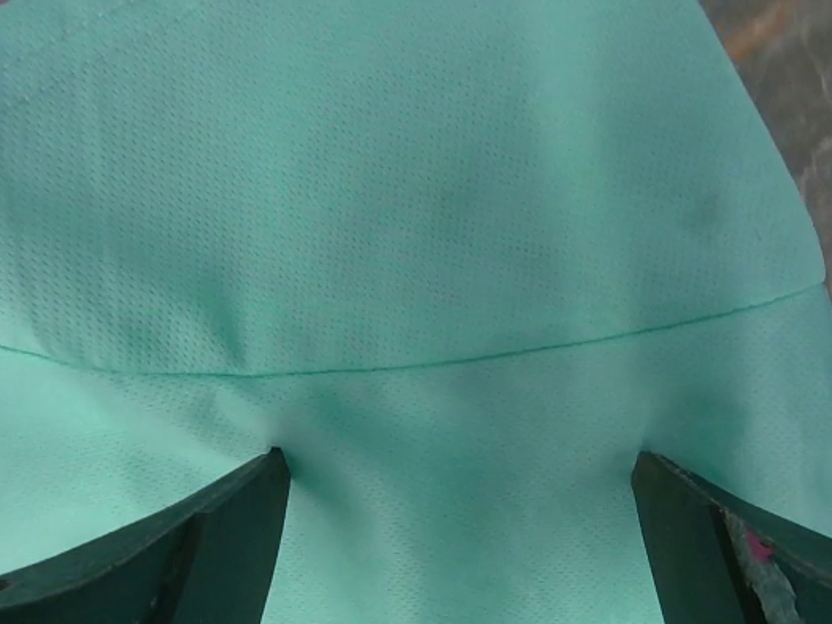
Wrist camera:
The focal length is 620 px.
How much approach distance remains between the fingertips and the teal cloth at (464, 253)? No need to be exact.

Roughly 0.03 meters

